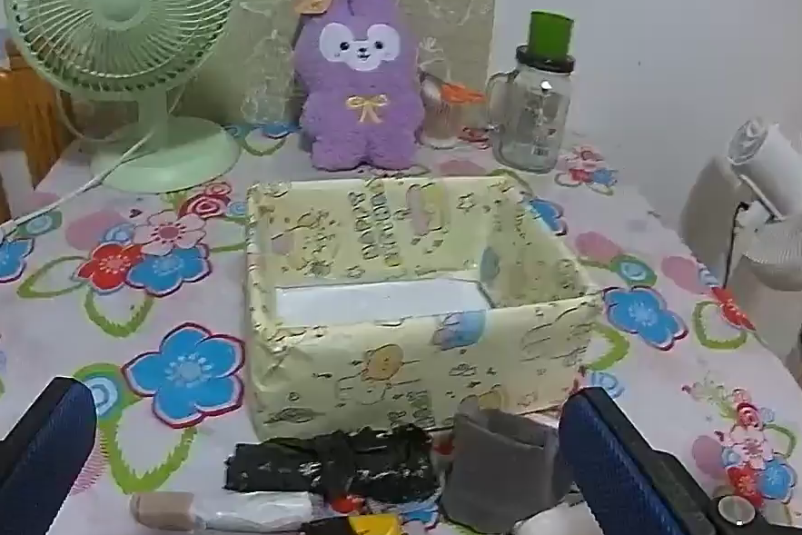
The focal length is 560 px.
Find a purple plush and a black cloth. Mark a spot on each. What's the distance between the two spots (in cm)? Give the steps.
Purple plush: at (360, 79), depth ~ 59.7 cm
Black cloth: at (332, 460), depth ~ 27.1 cm
Gap across the image ~ 28.2 cm
Depth gap = 59.7 - 27.1 = 32.6 cm
Total distance = sqrt(gap across the image**2 + depth gap**2) = sqrt(28.2**2 + 32.6**2) = 43.1 cm
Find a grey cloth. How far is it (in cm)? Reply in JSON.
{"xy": [496, 465], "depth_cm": 25.4}
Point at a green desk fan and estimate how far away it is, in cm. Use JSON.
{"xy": [123, 24], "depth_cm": 43.6}
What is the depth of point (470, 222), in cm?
42.0
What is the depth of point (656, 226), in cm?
54.9
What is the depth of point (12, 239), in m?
0.488
